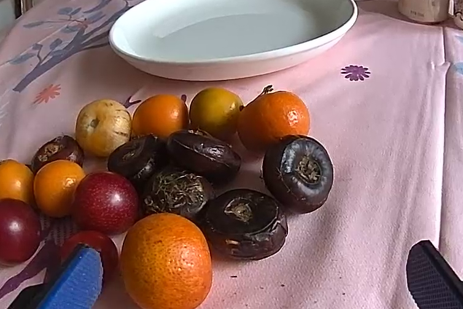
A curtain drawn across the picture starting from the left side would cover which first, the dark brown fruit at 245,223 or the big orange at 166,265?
the big orange
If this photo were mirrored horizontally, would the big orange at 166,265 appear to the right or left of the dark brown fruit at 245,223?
right
